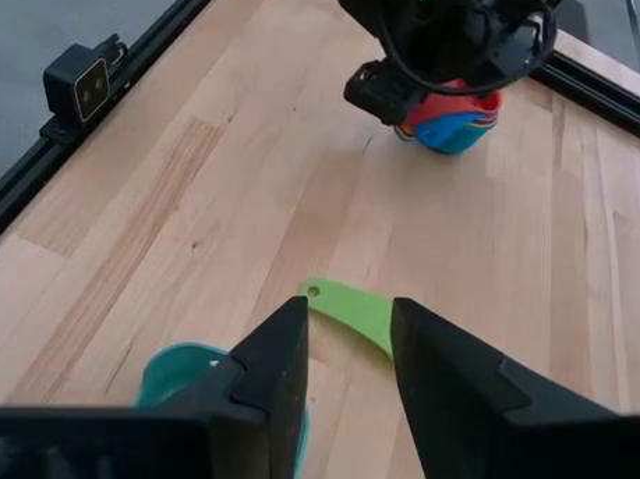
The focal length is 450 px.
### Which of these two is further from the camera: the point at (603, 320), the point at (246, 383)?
point at (603, 320)

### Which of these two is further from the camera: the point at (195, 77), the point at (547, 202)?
point at (547, 202)

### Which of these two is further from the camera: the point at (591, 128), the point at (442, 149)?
point at (591, 128)

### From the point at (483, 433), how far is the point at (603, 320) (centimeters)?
53.3

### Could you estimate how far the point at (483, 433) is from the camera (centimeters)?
6.2

